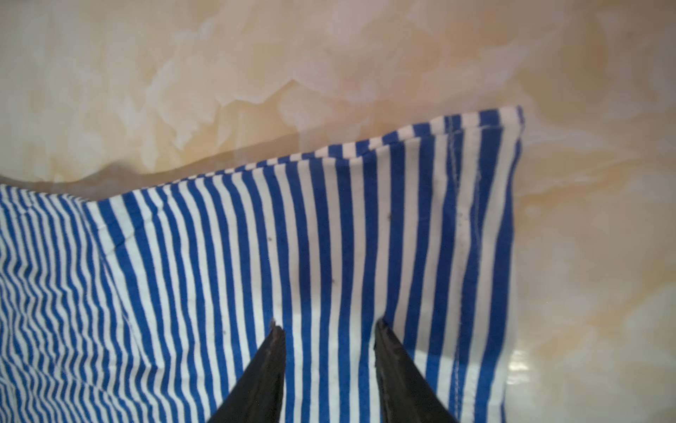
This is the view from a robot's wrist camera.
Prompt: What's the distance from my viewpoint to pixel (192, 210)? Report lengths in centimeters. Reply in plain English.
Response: Looking through the camera, pixel (192, 210) is about 10.6 centimeters away.

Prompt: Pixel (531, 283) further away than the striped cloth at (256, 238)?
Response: Nope

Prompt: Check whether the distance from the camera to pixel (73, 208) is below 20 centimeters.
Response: Yep

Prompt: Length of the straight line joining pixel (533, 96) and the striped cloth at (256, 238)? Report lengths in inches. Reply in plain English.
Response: The direct distance between pixel (533, 96) and the striped cloth at (256, 238) works out to 4.1 inches.

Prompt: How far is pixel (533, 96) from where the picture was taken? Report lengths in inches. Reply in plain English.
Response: Pixel (533, 96) sits 2.7 inches from the camera.

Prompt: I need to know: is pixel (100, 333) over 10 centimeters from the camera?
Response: Yep

